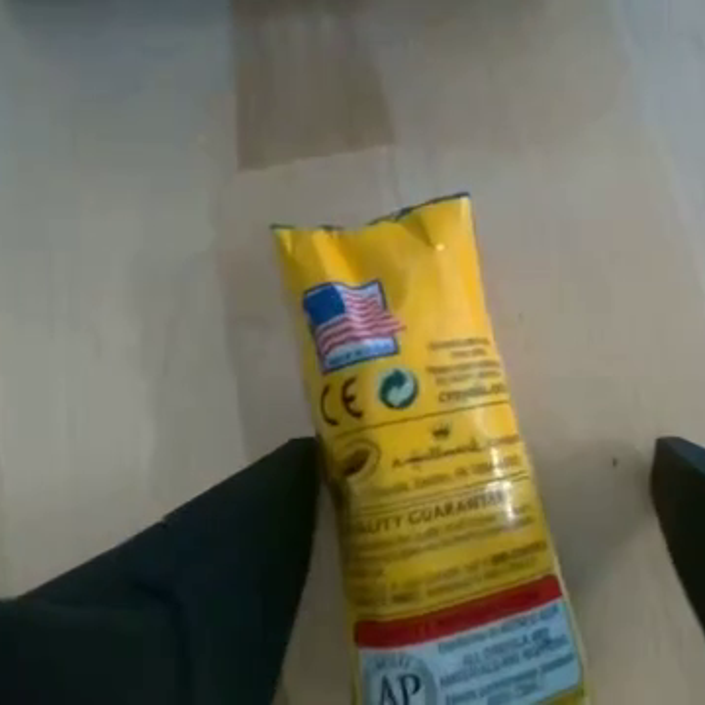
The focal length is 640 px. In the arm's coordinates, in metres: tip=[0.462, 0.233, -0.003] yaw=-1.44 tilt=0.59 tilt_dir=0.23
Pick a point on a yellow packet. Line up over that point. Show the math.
Yellow packet: at (427, 470)
Going straight down, the gripper lands at: (498, 459)
Gap right in the picture ≈ -0.010 m
Gap up in the picture ≈ -0.003 m
Picture right, in the arm's axes = (cos(yaw), sin(yaw)) = (cos(-1.44), sin(-1.44)) = (0.130, -0.991)
Picture up, in the arm's axes = (-sin(yaw), cos(yaw)) = (0.991, 0.130)
Move = gap right × picture right + gap up × picture up = -0.010 × (0.130, -0.991) + (-0.003) × (0.991, 0.130) = (-0.004, 0.010) m
New position = tip + move = (0.462, 0.233) + (-0.004, 0.010) = (0.458, 0.243) m
Distance to move = √((-0.004)² + 0.010²) = 0.011 m
Lined up to begin with (within 0.02 m)? 0.011 < 0.02, so yes
